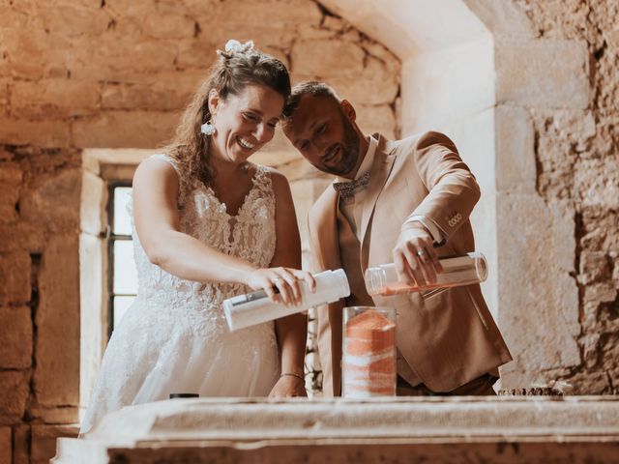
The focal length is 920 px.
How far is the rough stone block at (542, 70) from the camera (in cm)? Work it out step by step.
Endpoints: (495, 71), (588, 71)
Actual size ≈ 36.3 cm
Apparent size = 588 − 495 = 93 px
Depth = focal length × actual size / apparent size = 920 × 36.3 / 93 = 359.1 cm
